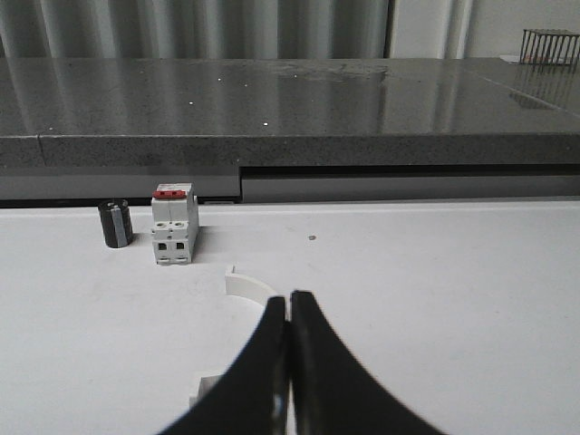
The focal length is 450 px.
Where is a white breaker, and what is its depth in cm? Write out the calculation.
Location: (174, 203)
Edges: (174, 184), (174, 263)
Size in the image = 263 - 184 = 79 px
True size ~ 8.0 cm
Depth = focal length * true size / size in the image = 450 * 8.0 / 79 = 45.6 cm
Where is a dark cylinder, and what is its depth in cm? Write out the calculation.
Location: (113, 210)
Edges: (111, 199), (121, 246)
Size in the image = sqrt((121 - 111)**2 + (246 - 199)**2) = 48 px
True size ~ 5.1 cm
Depth = focal length * true size / size in the image = 450 * 5.1 / 48 = 47.8 cm
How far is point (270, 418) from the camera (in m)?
0.065
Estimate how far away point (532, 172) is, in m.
0.585
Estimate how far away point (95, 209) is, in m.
0.562
